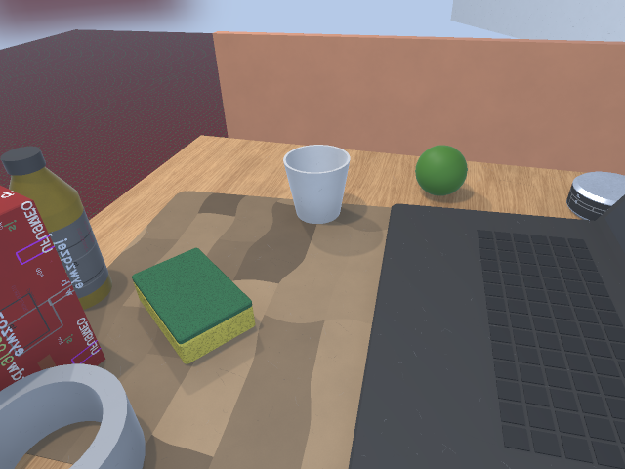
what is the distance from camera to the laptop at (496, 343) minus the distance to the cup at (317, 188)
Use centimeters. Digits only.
-14.3
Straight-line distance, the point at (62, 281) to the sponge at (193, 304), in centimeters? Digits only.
10.7
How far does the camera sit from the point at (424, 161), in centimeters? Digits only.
56.9
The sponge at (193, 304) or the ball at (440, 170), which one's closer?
sponge
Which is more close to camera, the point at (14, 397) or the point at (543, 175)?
point at (14, 397)
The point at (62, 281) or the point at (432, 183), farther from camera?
point at (432, 183)
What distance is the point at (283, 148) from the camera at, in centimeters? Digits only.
74.7
